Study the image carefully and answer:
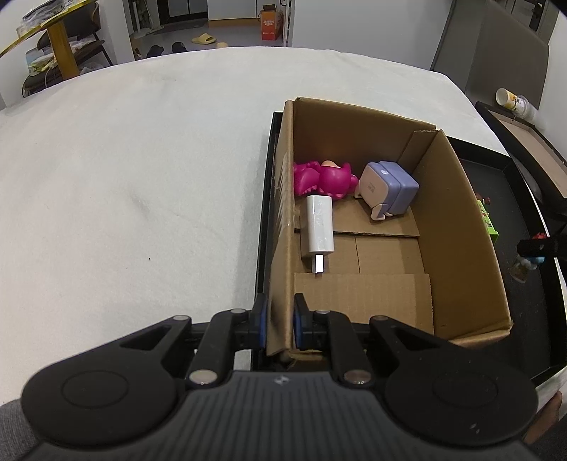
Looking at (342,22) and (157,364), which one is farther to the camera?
(342,22)

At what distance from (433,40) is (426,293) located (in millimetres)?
1732

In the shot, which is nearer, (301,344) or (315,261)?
(301,344)

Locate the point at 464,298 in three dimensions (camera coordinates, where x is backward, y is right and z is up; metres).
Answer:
(-0.170, 0.148, -0.048)

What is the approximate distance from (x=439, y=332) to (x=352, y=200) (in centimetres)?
15.9

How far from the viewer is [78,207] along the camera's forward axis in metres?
0.267

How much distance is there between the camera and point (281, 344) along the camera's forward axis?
0.392ft

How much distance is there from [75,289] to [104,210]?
10.1cm

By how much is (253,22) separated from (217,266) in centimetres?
268.8

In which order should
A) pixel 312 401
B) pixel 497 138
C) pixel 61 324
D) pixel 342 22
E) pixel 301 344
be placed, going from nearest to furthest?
pixel 312 401 < pixel 301 344 < pixel 61 324 < pixel 497 138 < pixel 342 22

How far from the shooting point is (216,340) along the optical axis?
0.078m

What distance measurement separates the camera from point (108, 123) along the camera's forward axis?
366mm

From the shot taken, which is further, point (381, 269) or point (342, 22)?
point (342, 22)

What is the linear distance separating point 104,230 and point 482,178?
1.754 ft

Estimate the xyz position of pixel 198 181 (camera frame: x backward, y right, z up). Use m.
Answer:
(-0.290, -0.094, 0.065)

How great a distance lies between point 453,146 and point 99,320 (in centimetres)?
50.2

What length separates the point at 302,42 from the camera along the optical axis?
4.103 ft

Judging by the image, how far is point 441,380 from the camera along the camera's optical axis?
51 millimetres

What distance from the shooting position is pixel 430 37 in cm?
106.4

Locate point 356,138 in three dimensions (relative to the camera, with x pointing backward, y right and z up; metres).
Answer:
(-0.237, 0.075, 0.097)

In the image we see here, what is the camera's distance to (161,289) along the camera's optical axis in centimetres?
22.2

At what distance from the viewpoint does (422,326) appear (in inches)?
8.11

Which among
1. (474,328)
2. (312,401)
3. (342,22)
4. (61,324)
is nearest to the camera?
(312,401)
